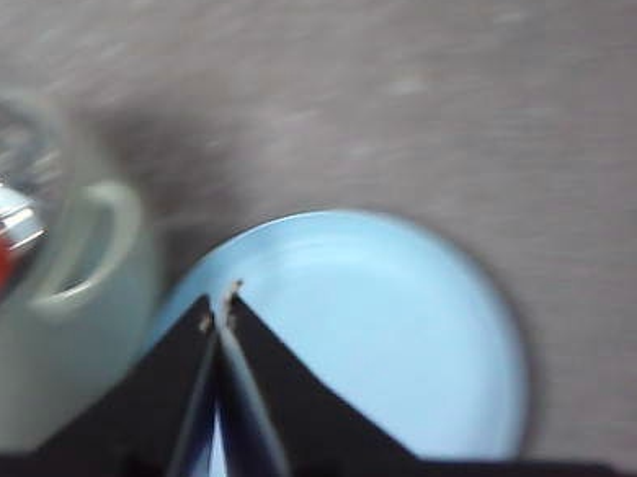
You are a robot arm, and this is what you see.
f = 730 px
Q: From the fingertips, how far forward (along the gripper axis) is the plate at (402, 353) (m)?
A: 0.218 m.
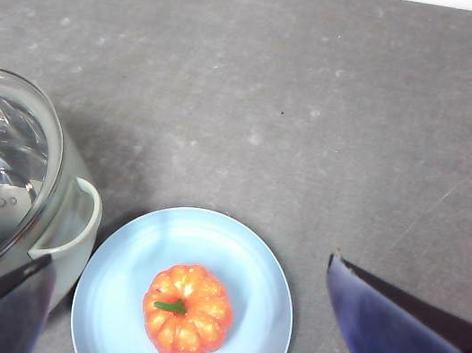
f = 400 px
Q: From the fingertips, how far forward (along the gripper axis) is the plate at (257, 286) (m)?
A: 0.218 m.
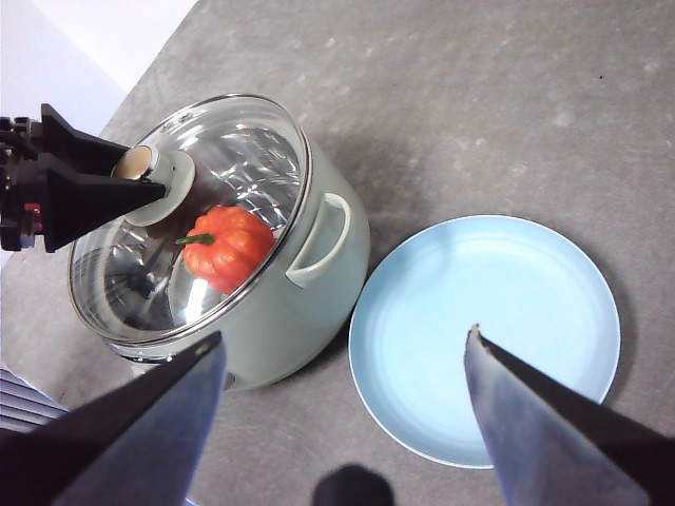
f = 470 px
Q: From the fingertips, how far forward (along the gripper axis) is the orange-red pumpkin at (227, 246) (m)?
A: 0.268 m.
